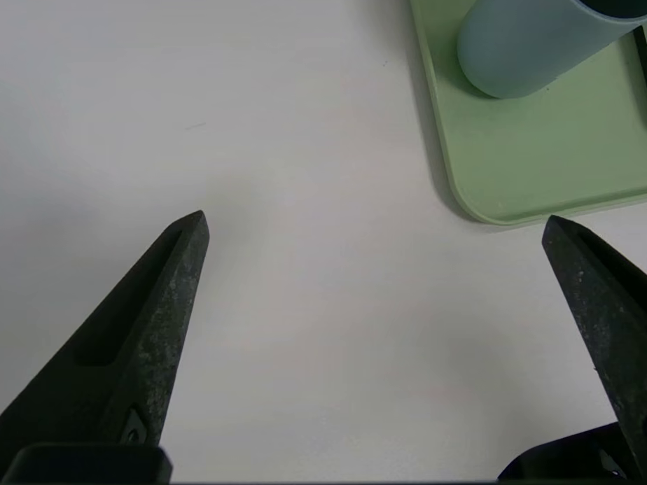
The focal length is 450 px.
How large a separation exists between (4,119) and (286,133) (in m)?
0.16

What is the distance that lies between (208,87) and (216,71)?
11mm

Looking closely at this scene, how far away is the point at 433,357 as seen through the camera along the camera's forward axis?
0.28m

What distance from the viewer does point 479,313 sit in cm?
28.4

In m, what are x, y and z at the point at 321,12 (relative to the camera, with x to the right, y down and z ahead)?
(-0.001, -0.147, 0.287)

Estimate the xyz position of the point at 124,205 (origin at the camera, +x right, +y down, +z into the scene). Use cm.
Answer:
(-11.4, -2.1, 26.3)

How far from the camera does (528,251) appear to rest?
291mm

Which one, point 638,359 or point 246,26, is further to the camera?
point 246,26

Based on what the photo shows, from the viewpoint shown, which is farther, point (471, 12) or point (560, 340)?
point (560, 340)

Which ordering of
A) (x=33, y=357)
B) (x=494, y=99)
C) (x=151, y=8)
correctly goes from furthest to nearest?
(x=494, y=99) > (x=151, y=8) > (x=33, y=357)

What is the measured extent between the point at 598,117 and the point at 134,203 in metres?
0.31

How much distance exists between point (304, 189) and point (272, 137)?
37 millimetres

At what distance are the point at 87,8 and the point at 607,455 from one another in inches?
16.76

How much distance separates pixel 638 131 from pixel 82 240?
1.210 ft

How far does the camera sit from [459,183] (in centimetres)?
28.6

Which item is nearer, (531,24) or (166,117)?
(531,24)

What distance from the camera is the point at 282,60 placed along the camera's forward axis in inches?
11.08

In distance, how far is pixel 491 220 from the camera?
27.8 centimetres

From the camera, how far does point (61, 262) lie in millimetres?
256

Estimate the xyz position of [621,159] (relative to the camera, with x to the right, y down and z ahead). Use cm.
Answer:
(20.6, -5.7, 30.3)

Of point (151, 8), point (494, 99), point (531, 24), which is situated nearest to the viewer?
point (531, 24)

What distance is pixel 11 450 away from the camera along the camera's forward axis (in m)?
0.06

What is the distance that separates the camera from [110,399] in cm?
6.9
